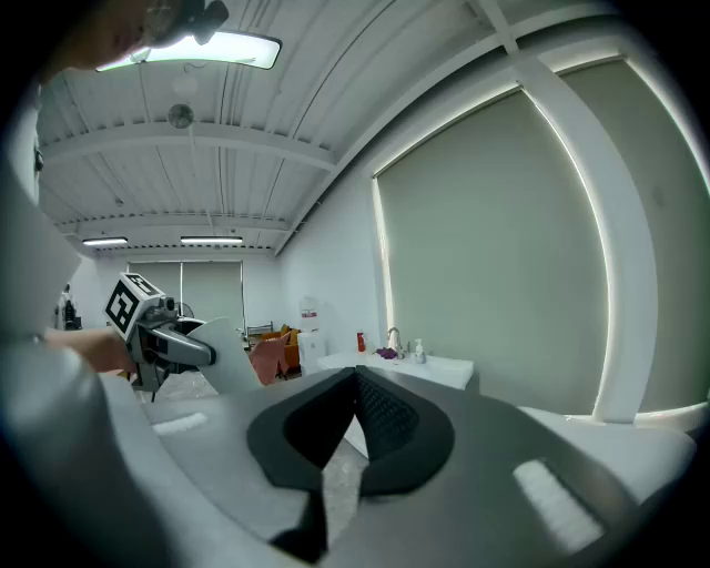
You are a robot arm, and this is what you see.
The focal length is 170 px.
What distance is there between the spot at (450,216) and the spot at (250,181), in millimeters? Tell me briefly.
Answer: The spot at (250,181) lies at a distance from the spot at (450,216) of about 2481 mm.
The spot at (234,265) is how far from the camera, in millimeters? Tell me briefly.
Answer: The z-distance from the camera to the spot at (234,265) is 4507 mm.
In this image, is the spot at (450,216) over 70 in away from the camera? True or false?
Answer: false
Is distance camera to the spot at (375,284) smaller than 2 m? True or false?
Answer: true
